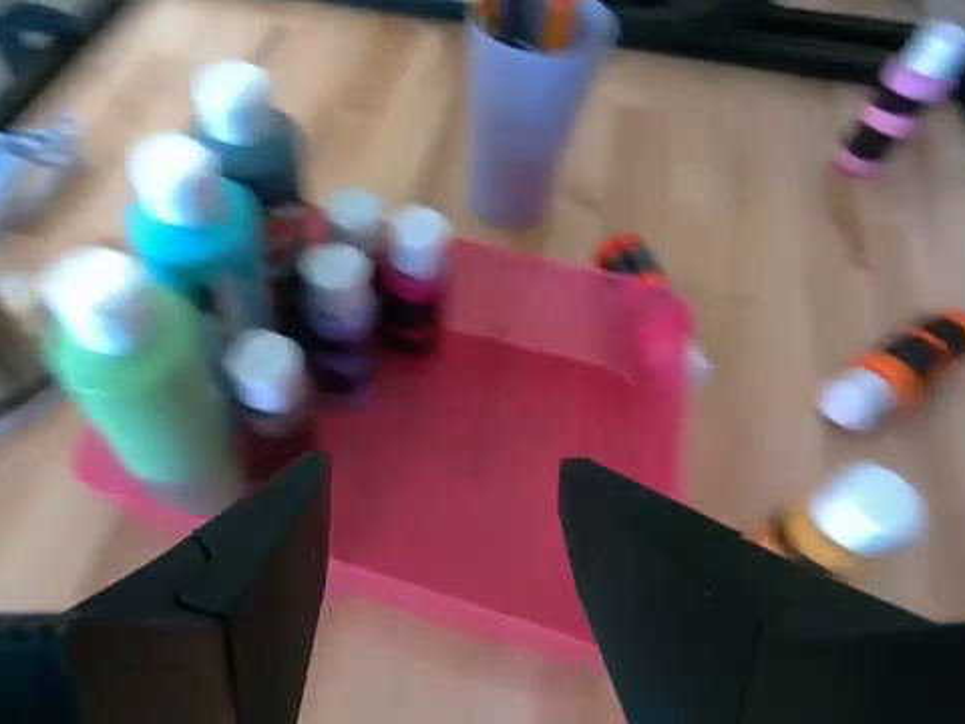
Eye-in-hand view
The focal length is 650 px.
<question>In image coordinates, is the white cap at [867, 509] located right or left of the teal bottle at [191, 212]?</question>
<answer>right</answer>
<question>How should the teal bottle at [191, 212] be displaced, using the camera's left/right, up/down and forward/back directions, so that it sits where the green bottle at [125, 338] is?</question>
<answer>1.2 cm to the left, 4.8 cm down, 3.2 cm back</answer>
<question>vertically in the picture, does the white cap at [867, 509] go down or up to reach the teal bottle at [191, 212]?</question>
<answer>up</answer>
